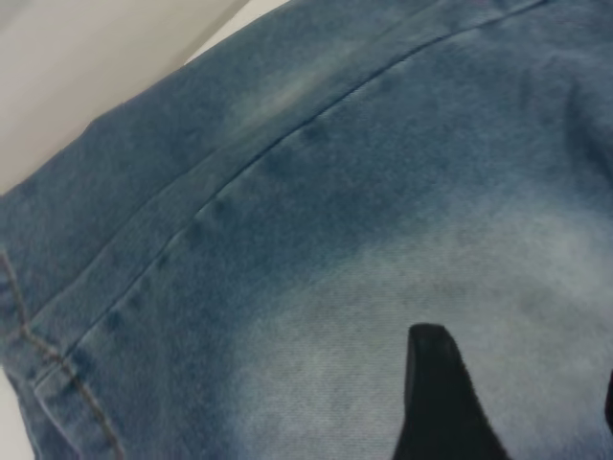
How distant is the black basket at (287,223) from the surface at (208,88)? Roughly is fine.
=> Not in this picture.
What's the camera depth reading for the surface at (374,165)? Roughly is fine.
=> 254 mm.
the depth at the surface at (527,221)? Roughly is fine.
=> 241 mm.
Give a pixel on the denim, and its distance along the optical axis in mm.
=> (287,239), 251 mm
